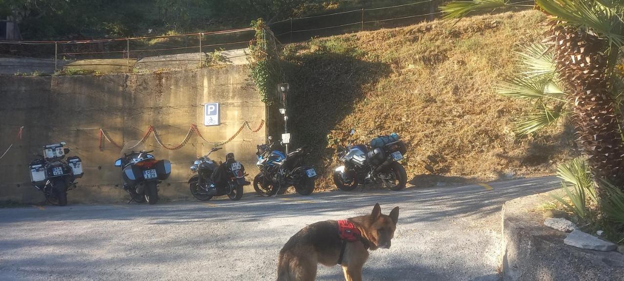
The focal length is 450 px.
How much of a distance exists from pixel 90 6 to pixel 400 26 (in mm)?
17652

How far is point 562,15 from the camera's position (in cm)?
390

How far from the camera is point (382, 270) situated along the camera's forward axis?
433cm

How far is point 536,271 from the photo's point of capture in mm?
3459

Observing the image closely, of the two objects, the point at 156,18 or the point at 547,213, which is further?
the point at 156,18

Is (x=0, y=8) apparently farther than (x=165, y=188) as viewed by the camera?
Yes

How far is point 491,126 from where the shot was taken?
12258 mm

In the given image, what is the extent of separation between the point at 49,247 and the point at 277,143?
639 centimetres

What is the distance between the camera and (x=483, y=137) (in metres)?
12.0

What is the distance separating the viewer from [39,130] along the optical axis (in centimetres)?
1377

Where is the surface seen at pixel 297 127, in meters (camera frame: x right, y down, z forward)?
(-0.45, -0.40, 14.16)

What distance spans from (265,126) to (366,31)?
605cm

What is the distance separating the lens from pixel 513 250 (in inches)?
150

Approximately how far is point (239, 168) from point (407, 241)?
20.4ft

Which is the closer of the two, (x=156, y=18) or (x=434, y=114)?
(x=434, y=114)

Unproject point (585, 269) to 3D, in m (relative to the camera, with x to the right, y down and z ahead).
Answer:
(1.88, 0.88, 3.11)

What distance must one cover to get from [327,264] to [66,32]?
25.9m

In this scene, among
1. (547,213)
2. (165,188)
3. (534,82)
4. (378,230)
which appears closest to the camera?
(378,230)

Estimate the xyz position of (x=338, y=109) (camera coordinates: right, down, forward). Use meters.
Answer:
(0.83, -0.98, 14.14)

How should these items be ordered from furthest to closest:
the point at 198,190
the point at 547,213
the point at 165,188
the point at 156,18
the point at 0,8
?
the point at 156,18
the point at 0,8
the point at 165,188
the point at 198,190
the point at 547,213

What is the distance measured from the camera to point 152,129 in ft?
44.3

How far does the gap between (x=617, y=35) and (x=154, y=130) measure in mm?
12136

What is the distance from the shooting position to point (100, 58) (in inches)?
847
